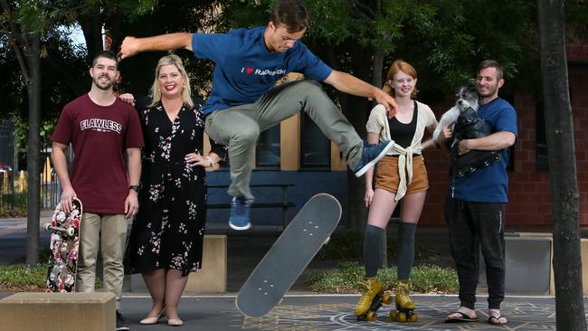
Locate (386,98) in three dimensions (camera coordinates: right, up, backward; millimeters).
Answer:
(509, 370, -11906)

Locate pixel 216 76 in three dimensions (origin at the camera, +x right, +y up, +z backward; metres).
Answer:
(-0.42, 0.48, -11.70)

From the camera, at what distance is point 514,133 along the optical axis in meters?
17.5

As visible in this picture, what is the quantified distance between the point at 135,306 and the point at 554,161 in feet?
24.8

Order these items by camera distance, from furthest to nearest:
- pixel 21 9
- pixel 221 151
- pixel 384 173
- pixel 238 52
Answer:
pixel 21 9, pixel 384 173, pixel 221 151, pixel 238 52

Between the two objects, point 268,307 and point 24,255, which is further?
point 24,255

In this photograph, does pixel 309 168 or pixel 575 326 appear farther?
pixel 309 168

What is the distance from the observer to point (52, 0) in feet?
84.3

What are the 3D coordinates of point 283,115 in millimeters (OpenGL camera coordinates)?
(-56, 270, -11664)

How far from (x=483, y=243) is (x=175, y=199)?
8.41 ft

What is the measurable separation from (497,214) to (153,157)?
282 centimetres

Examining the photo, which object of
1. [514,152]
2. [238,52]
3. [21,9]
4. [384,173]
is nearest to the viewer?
[238,52]

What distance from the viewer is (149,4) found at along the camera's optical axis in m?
21.5

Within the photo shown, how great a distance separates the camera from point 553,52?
14.1 m

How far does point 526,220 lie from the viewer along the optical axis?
47656 mm

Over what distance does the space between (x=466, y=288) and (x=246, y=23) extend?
269 inches

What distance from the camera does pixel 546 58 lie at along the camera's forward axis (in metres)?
14.2

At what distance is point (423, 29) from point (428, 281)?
3.23 m

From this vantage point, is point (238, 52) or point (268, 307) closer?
point (238, 52)

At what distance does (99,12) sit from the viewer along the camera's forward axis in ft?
90.6

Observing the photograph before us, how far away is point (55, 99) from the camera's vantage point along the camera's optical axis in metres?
34.3

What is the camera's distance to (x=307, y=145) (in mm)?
50625

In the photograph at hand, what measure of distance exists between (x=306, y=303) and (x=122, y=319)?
374cm
